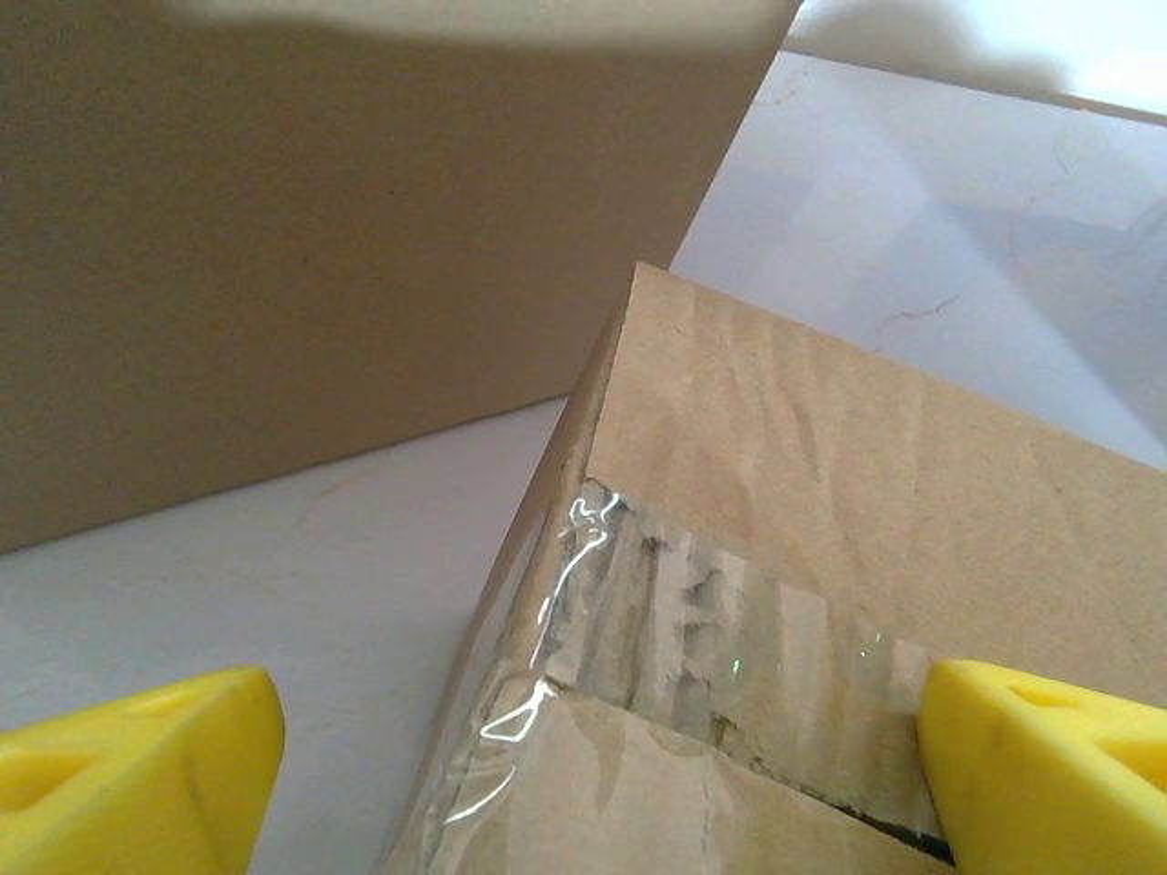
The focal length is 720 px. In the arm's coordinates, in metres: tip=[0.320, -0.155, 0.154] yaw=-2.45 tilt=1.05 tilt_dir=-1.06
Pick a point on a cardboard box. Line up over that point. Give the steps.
Cardboard box: pixel (772, 520)
Where the gripper would land: (596, 703)
Offset right in the image ~ 0.021 m
Offset up in the image ~ 0.023 m
Image right, in the arm's axes = (cos(yaw), sin(yaw)) = (cos(-2.45), sin(-2.45)) = (-0.770, -0.638)
Image up, in the arm's axes = (-sin(yaw), cos(yaw)) = (0.638, -0.770)
Move = offset right * image right + offset up * image up = 0.021 * (-0.770, -0.638) + 0.023 * (0.638, -0.770) = (-0.001, -0.031) m
Goal = tip + move = (0.320, -0.155) + (-0.001, -0.031) = (0.319, -0.186) m
Distance to move = sqrt((-0.001)**2 + (-0.031)**2) = 0.031 m
Lined up already (within 0.02 m)? 0.031 >= 0.02, so no
